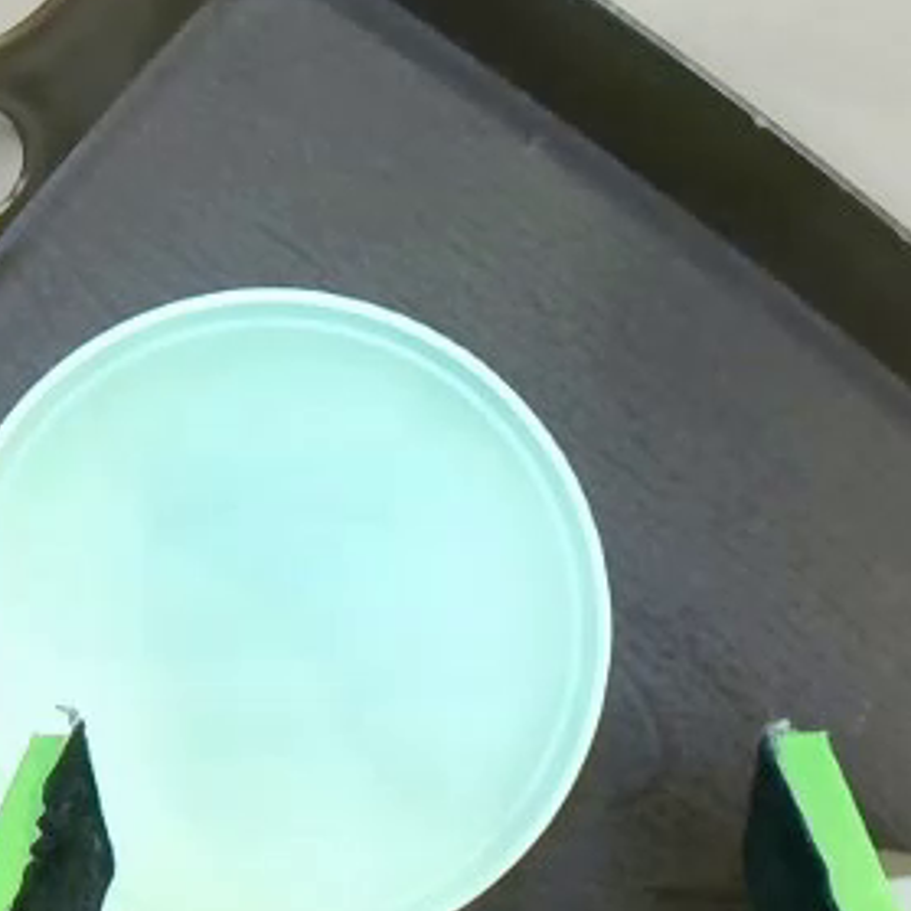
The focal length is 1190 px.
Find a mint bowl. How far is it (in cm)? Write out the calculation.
Pixel: (279, 599)
Edge pixels: (16, 403), (534, 843)
Apparent size = sqrt((534 - 16)**2 + (843 - 403)**2) = 680 px
Physical size ~ 11.8 cm
Depth = focal length * physical size / apparent size = 1190 * 11.8 / 680 = 20.6 cm
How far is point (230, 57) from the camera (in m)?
0.263
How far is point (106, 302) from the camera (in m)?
0.251
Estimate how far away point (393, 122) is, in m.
0.266
